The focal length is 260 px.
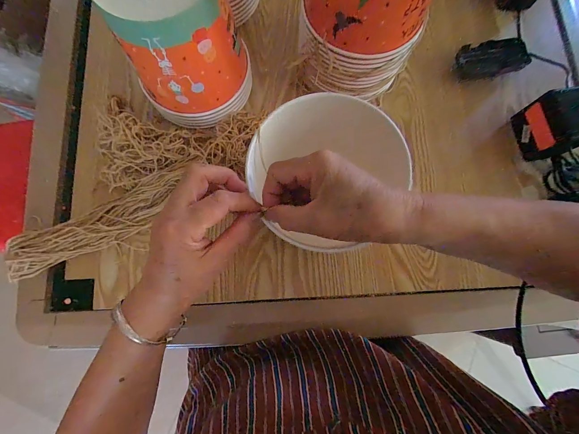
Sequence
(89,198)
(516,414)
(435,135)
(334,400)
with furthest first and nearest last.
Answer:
(435,135) > (89,198) > (334,400) > (516,414)

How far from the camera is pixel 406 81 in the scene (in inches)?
17.14

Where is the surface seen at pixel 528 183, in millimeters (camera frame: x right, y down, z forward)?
(358, -50, 398)

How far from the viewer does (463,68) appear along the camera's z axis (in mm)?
435

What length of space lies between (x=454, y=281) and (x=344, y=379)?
0.207 m

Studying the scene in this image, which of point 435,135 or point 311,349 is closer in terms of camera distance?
point 311,349

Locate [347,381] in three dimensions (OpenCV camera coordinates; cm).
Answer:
(6.7, 18.9, 30.4)

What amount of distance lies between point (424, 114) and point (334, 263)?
0.932 feet

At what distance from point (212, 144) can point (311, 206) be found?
22.6cm

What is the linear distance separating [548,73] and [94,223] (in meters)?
0.707

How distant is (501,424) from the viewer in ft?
0.689

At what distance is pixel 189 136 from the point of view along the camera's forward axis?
0.381 m

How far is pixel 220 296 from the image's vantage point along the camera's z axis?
1.200 ft

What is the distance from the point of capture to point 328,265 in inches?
14.89

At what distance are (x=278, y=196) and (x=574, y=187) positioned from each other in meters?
0.424

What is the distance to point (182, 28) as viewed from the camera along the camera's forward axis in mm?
267

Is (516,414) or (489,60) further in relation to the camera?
(489,60)

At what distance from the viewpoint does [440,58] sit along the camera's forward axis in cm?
43.7

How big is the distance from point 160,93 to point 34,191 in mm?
245

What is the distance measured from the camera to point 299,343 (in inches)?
13.99

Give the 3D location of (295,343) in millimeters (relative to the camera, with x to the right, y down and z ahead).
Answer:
(8, 171, 357)

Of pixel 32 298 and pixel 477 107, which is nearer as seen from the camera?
pixel 32 298

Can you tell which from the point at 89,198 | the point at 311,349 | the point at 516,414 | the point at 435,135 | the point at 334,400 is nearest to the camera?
the point at 516,414
